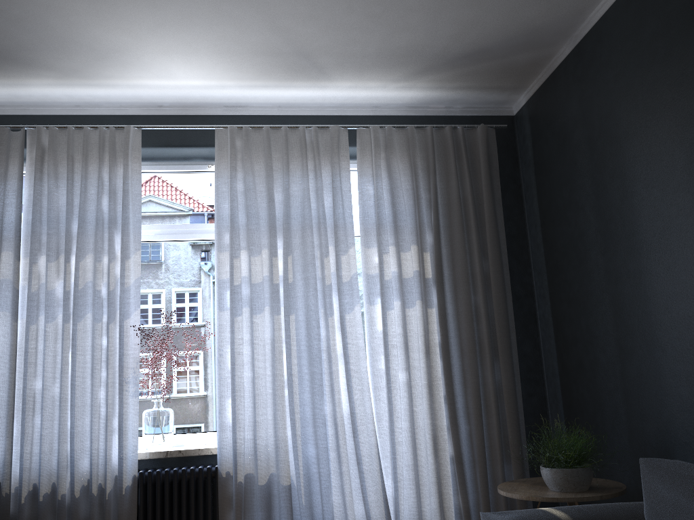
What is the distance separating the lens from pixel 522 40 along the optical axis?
339 centimetres

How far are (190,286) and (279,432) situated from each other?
1167 millimetres

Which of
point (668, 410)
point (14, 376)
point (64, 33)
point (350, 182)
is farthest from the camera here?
point (350, 182)

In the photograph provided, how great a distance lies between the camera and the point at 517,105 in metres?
4.16

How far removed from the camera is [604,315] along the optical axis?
317 cm

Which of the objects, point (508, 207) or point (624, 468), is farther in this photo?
point (508, 207)

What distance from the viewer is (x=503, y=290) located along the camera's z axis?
375cm

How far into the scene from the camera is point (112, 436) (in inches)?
130

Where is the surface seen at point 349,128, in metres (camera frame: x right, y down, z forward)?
(0.02, -0.95, 4.05)

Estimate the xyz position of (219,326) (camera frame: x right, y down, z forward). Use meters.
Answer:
(-0.75, 0.33, 3.52)

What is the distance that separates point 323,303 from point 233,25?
161 centimetres

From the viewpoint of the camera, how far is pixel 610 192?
3.08 metres

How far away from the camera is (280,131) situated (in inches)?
150

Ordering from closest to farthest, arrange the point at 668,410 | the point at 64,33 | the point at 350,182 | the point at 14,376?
the point at 668,410, the point at 64,33, the point at 14,376, the point at 350,182

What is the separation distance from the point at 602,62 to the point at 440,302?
5.18 ft

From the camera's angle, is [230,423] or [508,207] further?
[508,207]

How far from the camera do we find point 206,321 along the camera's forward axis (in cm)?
359

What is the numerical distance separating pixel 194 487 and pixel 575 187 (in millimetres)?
2751

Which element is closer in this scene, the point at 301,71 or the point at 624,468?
the point at 624,468

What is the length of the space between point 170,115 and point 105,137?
18.1 inches

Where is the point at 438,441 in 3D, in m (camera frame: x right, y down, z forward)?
(0.54, 1.00, 3.51)

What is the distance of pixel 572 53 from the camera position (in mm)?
3415

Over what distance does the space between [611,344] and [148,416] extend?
8.56 feet
